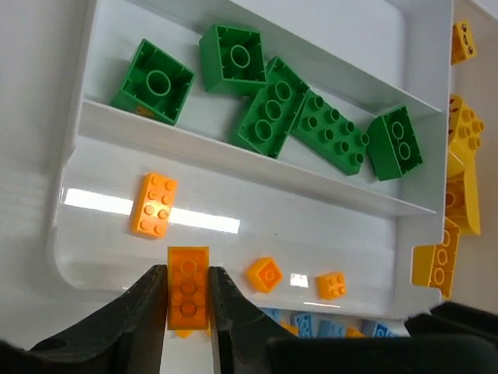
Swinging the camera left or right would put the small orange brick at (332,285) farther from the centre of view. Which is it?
left

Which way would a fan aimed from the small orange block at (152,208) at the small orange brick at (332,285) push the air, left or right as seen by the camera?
right

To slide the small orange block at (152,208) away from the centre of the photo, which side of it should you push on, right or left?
right

